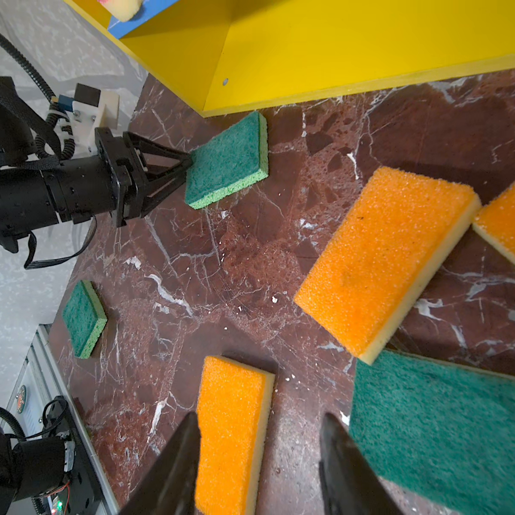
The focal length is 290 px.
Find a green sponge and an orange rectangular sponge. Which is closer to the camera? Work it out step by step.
Green sponge: pixel (479, 437), depth ≈ 15.3 cm
Orange rectangular sponge: pixel (384, 263), depth ≈ 19.0 cm
Compare the depths: 15.3 < 19.0
Closer: green sponge
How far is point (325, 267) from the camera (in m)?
0.220
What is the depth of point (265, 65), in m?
0.338
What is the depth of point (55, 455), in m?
0.392
